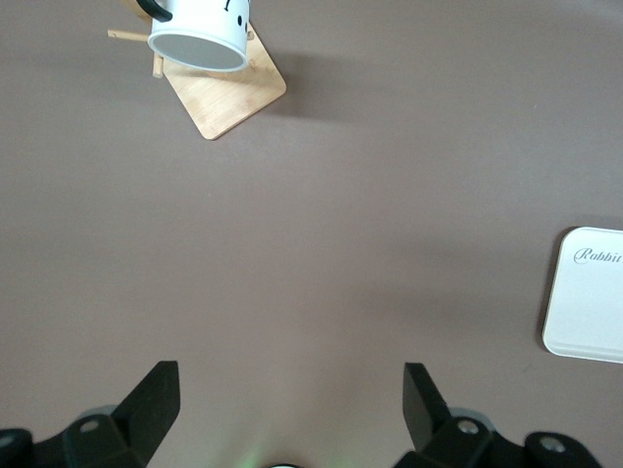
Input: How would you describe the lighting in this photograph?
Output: The lighting is soft and somewhat dim, with gentle shadows beside the objects and a faint greenish glow near the bottom edge.
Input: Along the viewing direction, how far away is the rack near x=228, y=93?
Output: From the viewpoint of this photo, the rack near x=228, y=93 is 24.5 inches away.
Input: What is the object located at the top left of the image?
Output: It is a white mug with a dark handle, hanging on a wooden stand.
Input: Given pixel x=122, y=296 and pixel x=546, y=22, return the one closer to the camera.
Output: Checking pixel x=122, y=296 against pixel x=546, y=22, the one with less depth is pixel x=546, y=22.
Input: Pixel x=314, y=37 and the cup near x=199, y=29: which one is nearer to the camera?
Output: Measured from the camera, the closer of pixel x=314, y=37 and the cup near x=199, y=29 is the cup near x=199, y=29.
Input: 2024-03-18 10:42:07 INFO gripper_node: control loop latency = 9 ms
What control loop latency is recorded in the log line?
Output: 9 ms
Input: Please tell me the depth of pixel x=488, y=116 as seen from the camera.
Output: As far as I can tell, pixel x=488, y=116 is 23.9 inches from the camera.
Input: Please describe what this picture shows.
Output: The picture shows a plain greyish-brown surface with a white mug on a wooden stand at the upper left, a white rounded object bearing cursive lettering at the right edge, and two black gripper fingers at the bottom.
